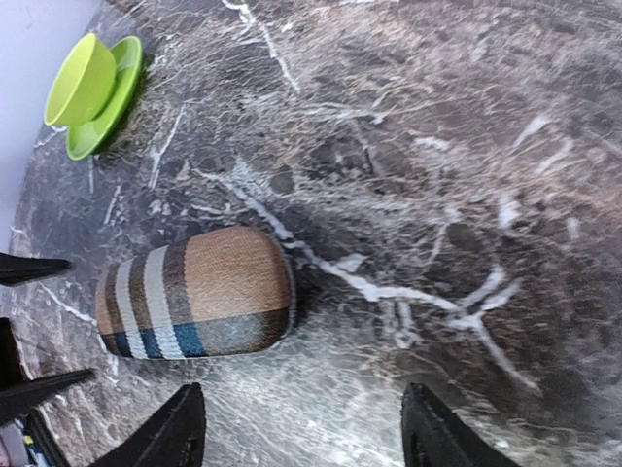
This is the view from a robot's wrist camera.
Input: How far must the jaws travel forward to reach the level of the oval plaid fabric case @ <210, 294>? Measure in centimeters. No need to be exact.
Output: 5 centimeters
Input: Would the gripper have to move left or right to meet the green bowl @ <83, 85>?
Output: left
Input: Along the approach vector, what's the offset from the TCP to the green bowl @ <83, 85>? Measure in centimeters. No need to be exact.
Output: 23 centimeters
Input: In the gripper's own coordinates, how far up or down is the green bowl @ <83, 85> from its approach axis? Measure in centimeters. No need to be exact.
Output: 11 centimeters up
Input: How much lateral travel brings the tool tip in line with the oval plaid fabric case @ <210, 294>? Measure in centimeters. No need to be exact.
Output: 4 centimeters left
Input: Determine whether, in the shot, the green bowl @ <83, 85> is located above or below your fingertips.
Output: above
